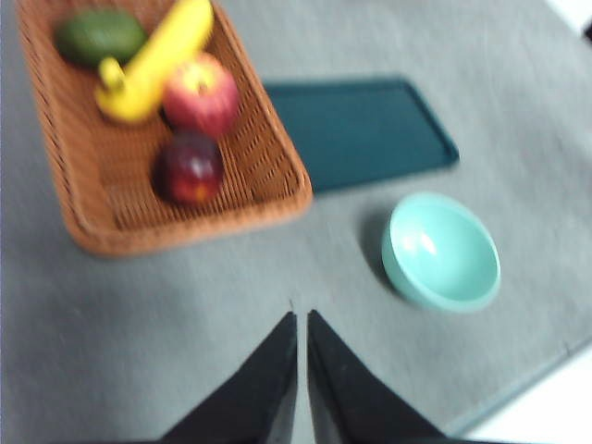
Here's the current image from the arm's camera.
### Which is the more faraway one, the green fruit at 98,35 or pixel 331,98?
Pixel 331,98.

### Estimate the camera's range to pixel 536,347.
Approx. 45.2 cm.

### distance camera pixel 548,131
Approx. 67.6 cm.

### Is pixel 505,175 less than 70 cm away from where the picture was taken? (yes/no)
Yes.

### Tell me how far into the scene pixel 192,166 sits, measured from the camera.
Approx. 34.0 cm.

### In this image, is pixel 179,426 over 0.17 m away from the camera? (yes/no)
No.

